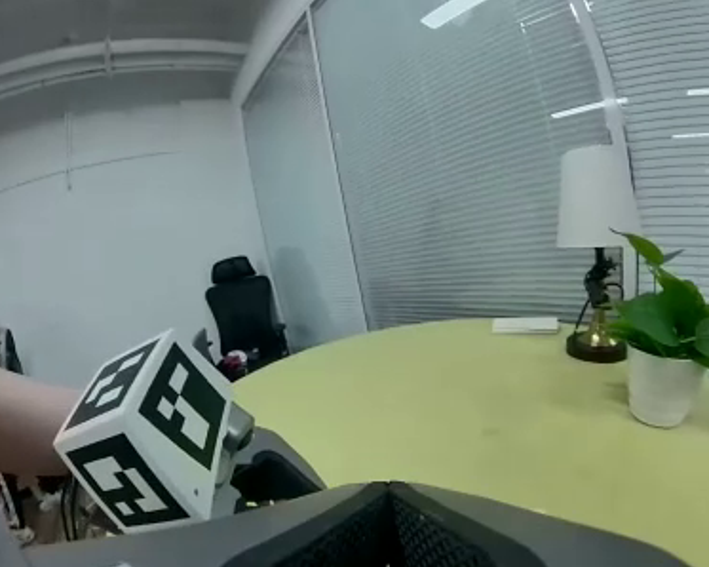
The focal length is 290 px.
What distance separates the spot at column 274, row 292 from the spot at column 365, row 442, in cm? My estimate is 209.8 centimeters.
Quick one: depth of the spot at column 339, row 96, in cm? The spot at column 339, row 96 sits about 124.5 centimeters away.
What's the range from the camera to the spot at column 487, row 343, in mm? I'd estimate 605 millimeters.
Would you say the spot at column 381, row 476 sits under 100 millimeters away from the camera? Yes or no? No.
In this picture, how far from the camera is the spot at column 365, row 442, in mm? It's 344 millimeters away.
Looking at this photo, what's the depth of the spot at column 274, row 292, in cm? Maybe 233.0 centimeters.
